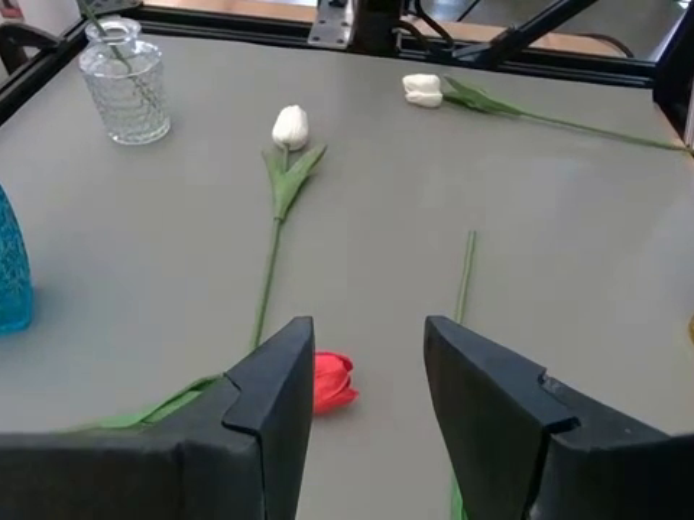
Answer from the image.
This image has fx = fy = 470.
Query: What is the direct line distance between the spot at (x=211, y=111) and the spot at (x=29, y=234)? Measure in centimetres. Just the number.
Result: 21.7
Query: Is it the case that the spot at (x=564, y=80) is closer to the camera than the spot at (x=420, y=415)? Reply YES or NO.
Result: NO
Query: the spot at (x=594, y=127) or the spot at (x=29, y=234) nearer to camera
Result: spot at (x=29, y=234)
Query: So how far is the spot at (x=20, y=33) from the spot at (x=571, y=244)? Measure in centimetres. Just the number.
Result: 62.3
Query: Camera distance of the spot at (x=571, y=244)? Measure in centimetres. Just the number.
Result: 40.1
Query: Along the viewing direction, how far away is the spot at (x=20, y=33)? Measure in centimetres. Just the number.
Result: 51.6
Query: What depth would a depth sensor at the camera report for the spot at (x=211, y=111)? Measure in centimetres. Just the number.
Result: 48.8
